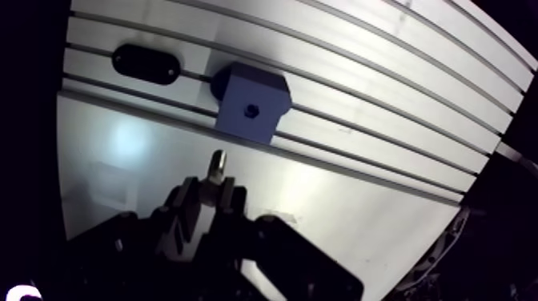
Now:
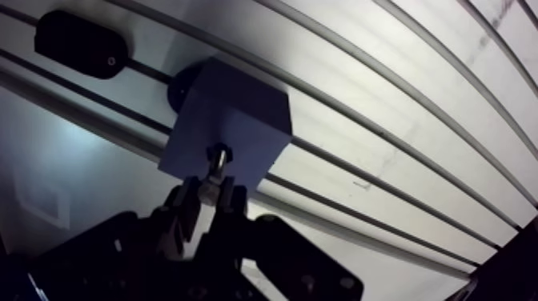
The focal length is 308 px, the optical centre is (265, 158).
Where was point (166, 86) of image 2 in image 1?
[209, 84]
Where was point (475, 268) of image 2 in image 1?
[462, 196]
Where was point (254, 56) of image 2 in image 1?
[259, 57]
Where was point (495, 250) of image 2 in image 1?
[474, 178]
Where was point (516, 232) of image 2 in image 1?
[487, 158]
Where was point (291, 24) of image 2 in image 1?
[277, 34]
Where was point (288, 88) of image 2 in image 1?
[284, 73]
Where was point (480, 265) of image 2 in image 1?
[466, 193]
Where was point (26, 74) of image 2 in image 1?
[102, 91]
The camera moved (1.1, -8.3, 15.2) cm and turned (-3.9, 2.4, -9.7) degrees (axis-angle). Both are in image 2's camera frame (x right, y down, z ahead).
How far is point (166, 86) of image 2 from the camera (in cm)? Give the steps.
In image 1: (209, 84)
Lens distortion: too large to triangulate
Depth by eye ≈ 25.9 cm
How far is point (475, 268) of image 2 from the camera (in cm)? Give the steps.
In image 1: (462, 196)
Lens distortion: too large to triangulate
Depth by eye ≈ 42.6 cm
